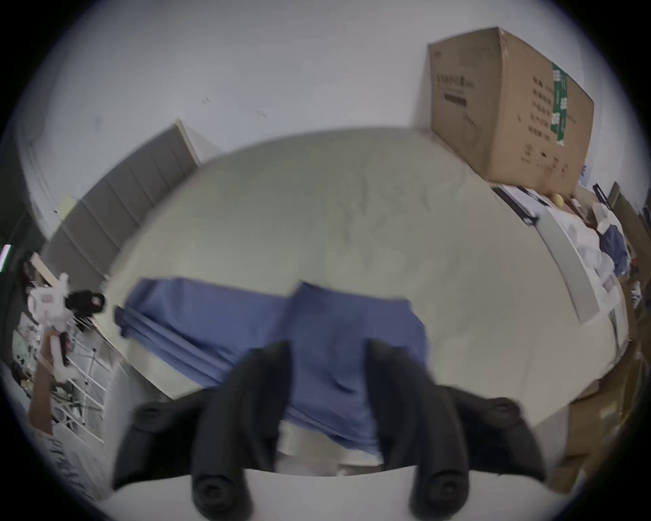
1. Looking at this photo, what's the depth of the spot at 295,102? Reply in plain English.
Roughly 79.1 cm.
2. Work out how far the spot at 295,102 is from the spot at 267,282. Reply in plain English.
They're about 99.9 cm apart.
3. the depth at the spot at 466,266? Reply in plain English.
About 26.8 cm.
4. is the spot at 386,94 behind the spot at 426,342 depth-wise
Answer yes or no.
Yes.
